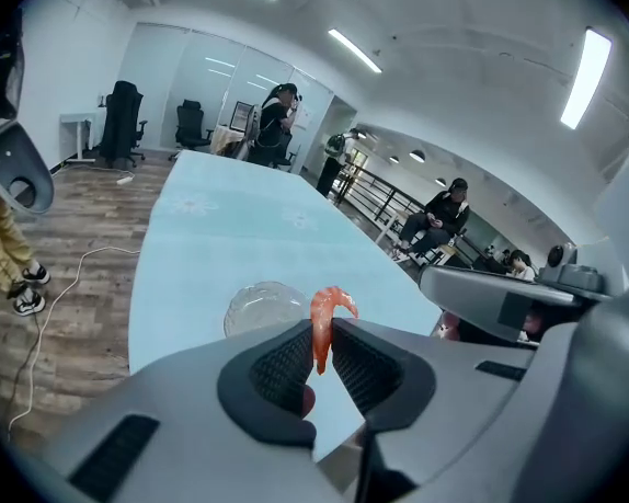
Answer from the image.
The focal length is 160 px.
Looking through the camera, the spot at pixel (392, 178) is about 4.0 metres away.
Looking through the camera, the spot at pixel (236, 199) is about 0.5 metres away.
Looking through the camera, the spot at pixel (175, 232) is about 0.3 metres away.
